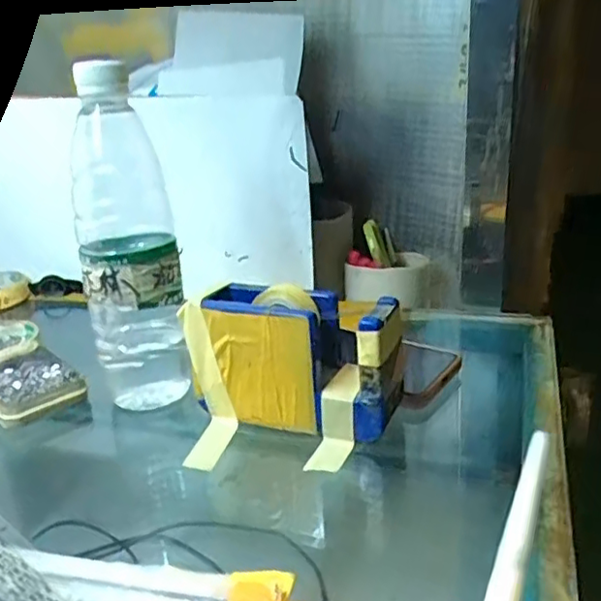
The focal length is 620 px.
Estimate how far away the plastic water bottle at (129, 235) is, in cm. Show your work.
Opposite edges: (100, 60), (151, 409)
Actual size ≈ 23.8 cm
Apparent size = √((151 − 100)² + (409 − 60)²) = 353 px
Distance = focal length × actual size ÷ apparent size = 620 × 23.8 ÷ 353 = 41.8 cm
